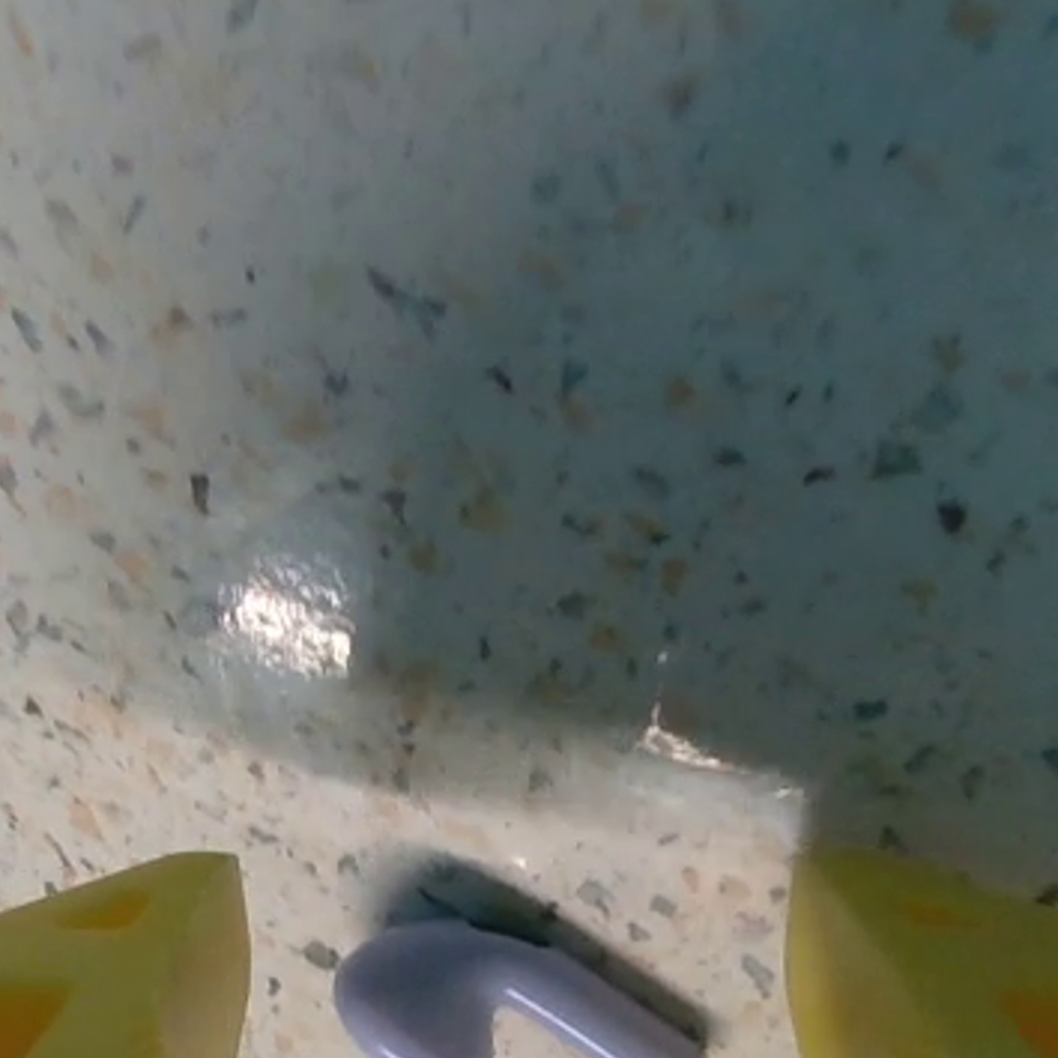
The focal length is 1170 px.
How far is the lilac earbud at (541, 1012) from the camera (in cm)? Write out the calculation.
Actual size ~ 3.0 cm
Opposite edges: (337, 997), (671, 1023)
Size in pixels = sqrt((671 - 337)**2 + (1023 - 997)**2) = 335 px
Distance = focal length * actual size / size in pixels = 1170 * 3.0 / 335 = 10.5 cm
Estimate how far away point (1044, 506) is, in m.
0.079
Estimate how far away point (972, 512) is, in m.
0.081
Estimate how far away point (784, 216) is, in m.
0.078
